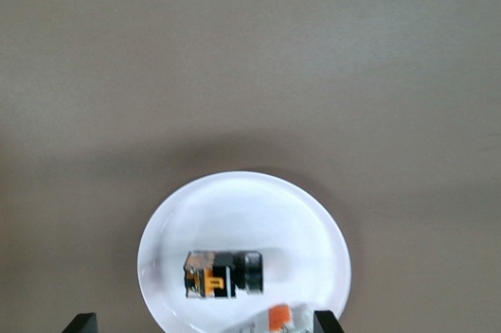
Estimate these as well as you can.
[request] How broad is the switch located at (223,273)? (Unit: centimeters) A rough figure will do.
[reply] 4cm or so.
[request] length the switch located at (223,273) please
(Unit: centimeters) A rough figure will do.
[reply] About 6cm, I think.
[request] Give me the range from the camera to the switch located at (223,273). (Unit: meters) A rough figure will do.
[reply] About 0.30m.
